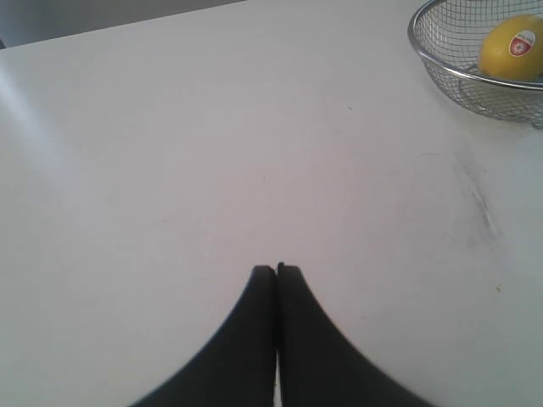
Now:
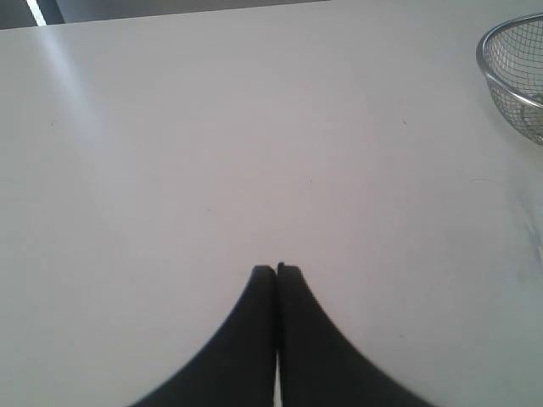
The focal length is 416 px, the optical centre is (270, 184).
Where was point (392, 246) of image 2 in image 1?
[349, 231]
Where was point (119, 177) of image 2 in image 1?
[71, 201]
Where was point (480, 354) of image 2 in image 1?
[440, 323]
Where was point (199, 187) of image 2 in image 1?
[155, 200]
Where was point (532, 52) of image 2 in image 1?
[463, 25]
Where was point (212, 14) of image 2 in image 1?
[153, 23]
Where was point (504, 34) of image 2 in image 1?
[434, 10]
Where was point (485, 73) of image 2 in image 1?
[418, 51]
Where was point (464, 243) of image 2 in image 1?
[416, 219]
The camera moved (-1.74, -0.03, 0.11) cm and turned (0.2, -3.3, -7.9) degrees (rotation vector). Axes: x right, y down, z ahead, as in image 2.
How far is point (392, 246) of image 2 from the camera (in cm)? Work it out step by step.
In image 1: (349, 231)
Lens distortion: small
With the camera's turn undone = (349, 231) rotated by (-0.2, 3.3, 7.9) degrees = (367, 245)
Disparity in x = 367 - 392 = -25 px
Pixels from centre = 367 - 270 = 97 px
Depth = (focal length × move right - pixels from centre × move ahead) / disparity = (416 × (-1.74) - 97 × 0.11) / (-25) = (-723.84 - 10.67) / (-25) = -734.51 / (-25) = 29.4 cm
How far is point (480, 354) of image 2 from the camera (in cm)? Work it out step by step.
In image 1: (440, 323)
Lens distortion: small
With the camera's turn undone = (440, 323) rotated by (-0.2, 3.3, 7.9) degrees = (447, 352)
Disparity in x = 447 - 480 = -33 px
Pixels from centre = 447 - 270 = 177 px
Depth = (focal length × move right - pixels from centre × move ahead) / disparity = (416 × (-1.74) - 177 × 0.11) / (-33) = (-723.84 - 19.47) / (-33) = -743.31 / (-33) = 22.5 cm
